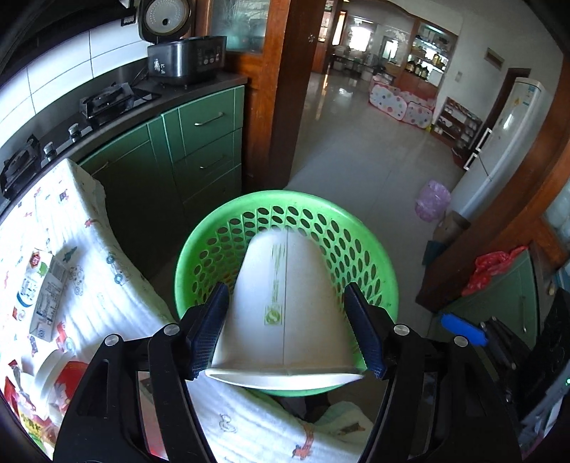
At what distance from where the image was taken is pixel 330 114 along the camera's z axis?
243.3 centimetres

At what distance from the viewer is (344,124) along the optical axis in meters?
2.300

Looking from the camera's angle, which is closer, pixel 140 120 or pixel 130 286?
pixel 130 286

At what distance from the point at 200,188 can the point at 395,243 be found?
118.9 centimetres

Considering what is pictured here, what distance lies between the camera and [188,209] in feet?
3.046

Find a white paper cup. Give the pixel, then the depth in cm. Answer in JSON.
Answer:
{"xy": [285, 303], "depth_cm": 8.6}

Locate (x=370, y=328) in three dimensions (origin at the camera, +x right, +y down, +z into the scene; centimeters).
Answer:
(3.3, 3.9, 7.6)

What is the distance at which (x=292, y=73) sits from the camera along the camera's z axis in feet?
2.524

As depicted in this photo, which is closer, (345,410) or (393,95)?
(345,410)

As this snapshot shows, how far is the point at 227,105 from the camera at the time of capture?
0.762 meters

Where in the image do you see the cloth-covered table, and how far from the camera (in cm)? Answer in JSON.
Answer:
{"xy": [107, 270], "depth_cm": 19.0}

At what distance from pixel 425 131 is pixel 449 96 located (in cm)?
84.9

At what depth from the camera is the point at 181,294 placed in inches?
8.22

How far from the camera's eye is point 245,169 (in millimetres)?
1164

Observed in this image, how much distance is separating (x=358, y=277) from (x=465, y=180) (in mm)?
1781

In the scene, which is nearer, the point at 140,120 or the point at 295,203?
the point at 295,203

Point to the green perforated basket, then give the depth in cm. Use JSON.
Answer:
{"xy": [285, 195], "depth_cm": 32.2}

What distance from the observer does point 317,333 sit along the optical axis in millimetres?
78

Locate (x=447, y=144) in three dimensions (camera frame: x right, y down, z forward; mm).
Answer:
(2813, -1493, 2859)

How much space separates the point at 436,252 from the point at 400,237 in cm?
28.4

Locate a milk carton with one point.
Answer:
(43, 289)
